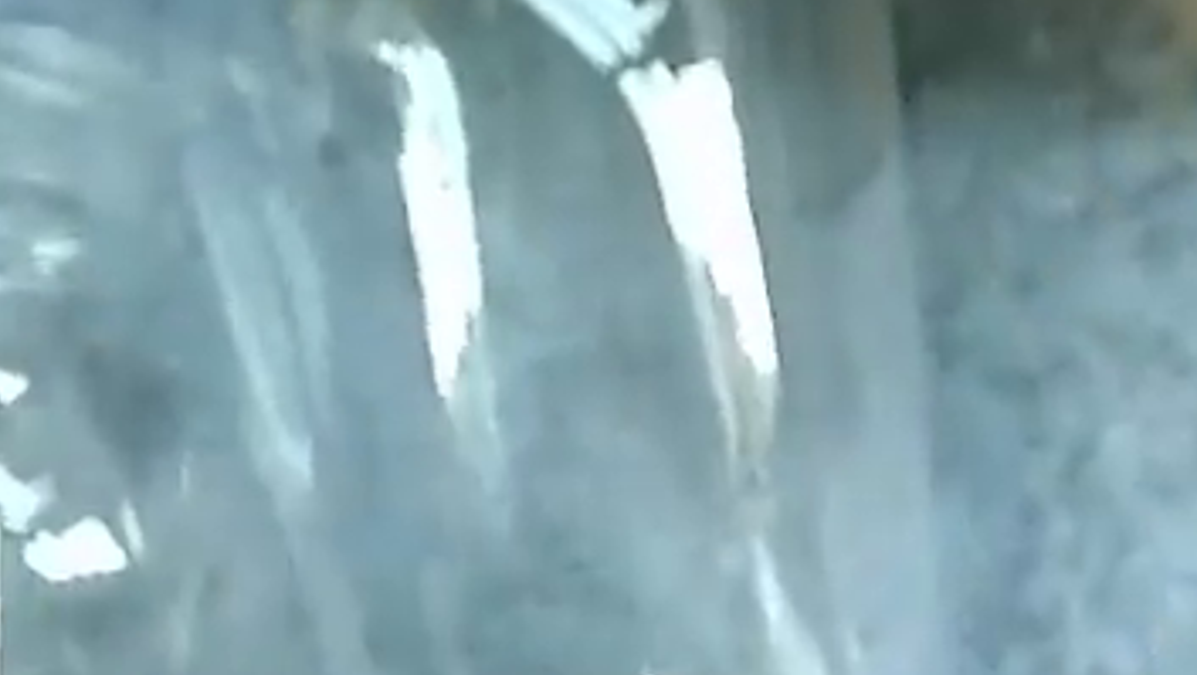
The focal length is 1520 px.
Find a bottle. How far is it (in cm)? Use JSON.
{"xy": [544, 150], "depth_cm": 11.1}
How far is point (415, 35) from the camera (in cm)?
10.8
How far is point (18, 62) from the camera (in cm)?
11.0
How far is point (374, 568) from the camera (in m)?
0.126
